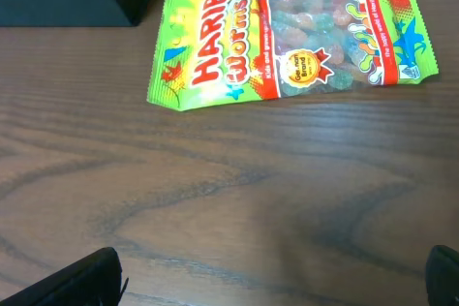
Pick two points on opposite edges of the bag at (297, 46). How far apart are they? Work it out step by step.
True size ≈ 19.0 cm
Opposite edges: (156, 46), (431, 46)
Size in pixels = 431 - 156 = 275 px
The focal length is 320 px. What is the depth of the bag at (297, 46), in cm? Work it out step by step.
Depth = focal length · true size / size in pixels = 320 · 19.0 / 275 = 22.1 cm
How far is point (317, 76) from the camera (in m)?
0.202
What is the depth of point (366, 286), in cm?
16.0
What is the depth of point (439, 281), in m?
0.085
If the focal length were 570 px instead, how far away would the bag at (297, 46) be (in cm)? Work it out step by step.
Depth = focal length · true size / size in pixels = 570 · 19.0 / 275 = 39.4 cm
